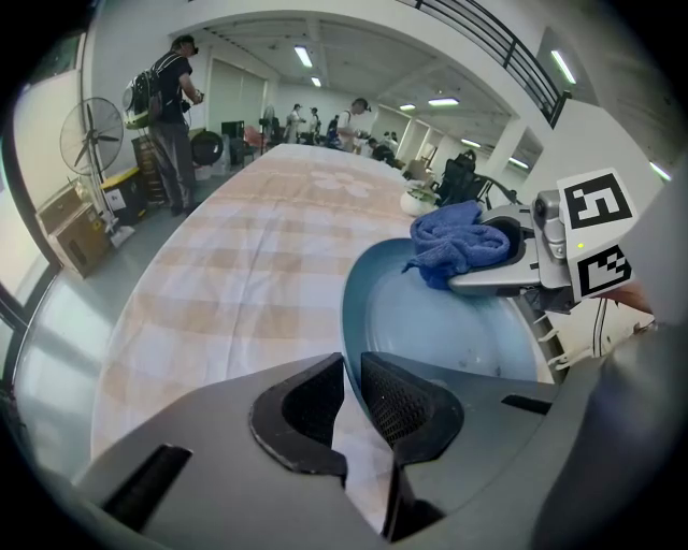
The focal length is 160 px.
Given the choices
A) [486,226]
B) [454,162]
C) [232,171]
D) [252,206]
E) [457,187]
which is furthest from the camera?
[232,171]

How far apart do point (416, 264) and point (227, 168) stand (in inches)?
158.52

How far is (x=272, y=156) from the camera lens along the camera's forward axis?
1.519 ft

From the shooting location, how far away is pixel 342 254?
0.208 m

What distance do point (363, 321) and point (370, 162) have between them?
0.864 meters

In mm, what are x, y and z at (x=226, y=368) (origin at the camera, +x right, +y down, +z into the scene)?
(-92, 70, 94)

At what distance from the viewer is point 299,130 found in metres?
3.972

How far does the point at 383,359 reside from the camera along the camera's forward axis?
88 mm

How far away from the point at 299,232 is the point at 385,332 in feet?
0.553

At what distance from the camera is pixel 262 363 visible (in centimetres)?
10.6

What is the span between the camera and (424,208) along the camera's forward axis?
13.35 inches

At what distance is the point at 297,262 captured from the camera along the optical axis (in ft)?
0.587

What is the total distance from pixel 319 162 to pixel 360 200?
303 mm

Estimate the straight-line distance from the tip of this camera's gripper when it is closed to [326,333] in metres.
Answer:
0.039

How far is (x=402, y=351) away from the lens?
117mm

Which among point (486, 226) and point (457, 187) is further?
point (457, 187)

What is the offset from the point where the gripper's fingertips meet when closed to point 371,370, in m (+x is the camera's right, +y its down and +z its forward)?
(0.005, 0.003, -0.023)

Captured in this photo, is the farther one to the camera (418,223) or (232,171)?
(232,171)

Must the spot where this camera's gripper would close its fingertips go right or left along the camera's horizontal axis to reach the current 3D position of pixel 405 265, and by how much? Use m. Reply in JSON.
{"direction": "right", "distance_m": 0.052}

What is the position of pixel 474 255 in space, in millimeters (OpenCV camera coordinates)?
(126, -19, 141)

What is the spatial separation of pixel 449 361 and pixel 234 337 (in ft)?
0.586

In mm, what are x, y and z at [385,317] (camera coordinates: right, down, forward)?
(30, 36, 133)

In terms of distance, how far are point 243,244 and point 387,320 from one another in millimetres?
181

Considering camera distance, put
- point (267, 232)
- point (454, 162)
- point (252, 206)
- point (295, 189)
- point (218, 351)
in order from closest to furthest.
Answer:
point (218, 351) → point (267, 232) → point (252, 206) → point (295, 189) → point (454, 162)

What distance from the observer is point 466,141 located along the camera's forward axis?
3455 millimetres

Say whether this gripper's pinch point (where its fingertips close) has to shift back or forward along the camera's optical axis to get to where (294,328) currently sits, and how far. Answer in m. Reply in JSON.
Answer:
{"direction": "forward", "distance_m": 0.021}

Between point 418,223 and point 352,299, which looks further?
point 418,223
